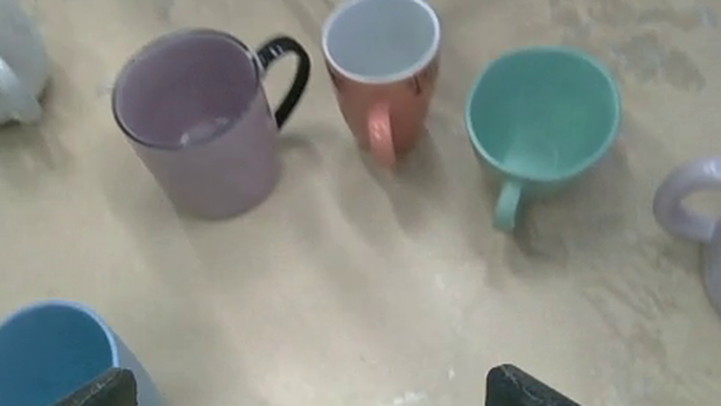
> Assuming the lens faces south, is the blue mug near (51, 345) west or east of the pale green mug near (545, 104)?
East
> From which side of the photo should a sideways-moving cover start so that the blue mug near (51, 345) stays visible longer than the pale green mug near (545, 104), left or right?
Right
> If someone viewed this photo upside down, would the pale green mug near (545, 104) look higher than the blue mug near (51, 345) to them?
No
